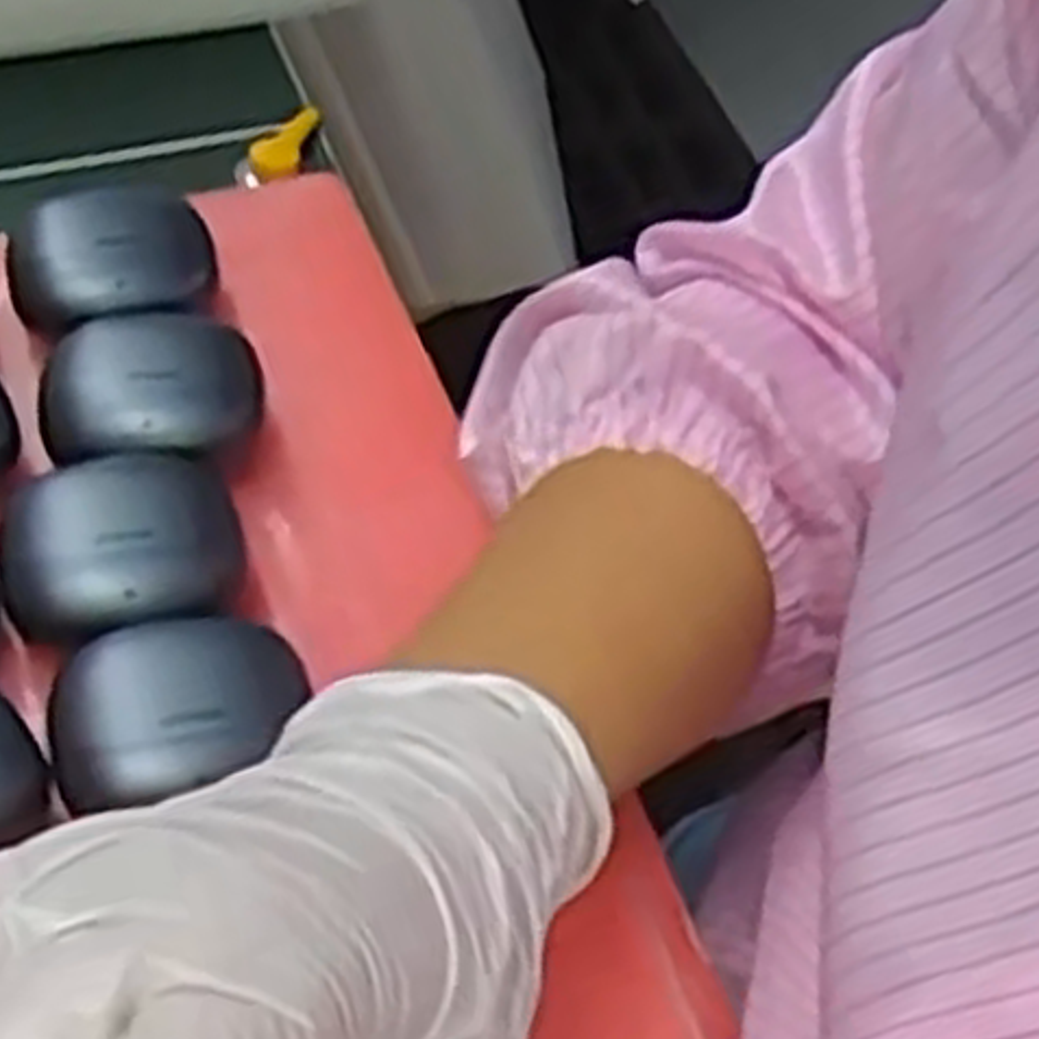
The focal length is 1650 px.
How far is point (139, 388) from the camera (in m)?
0.416
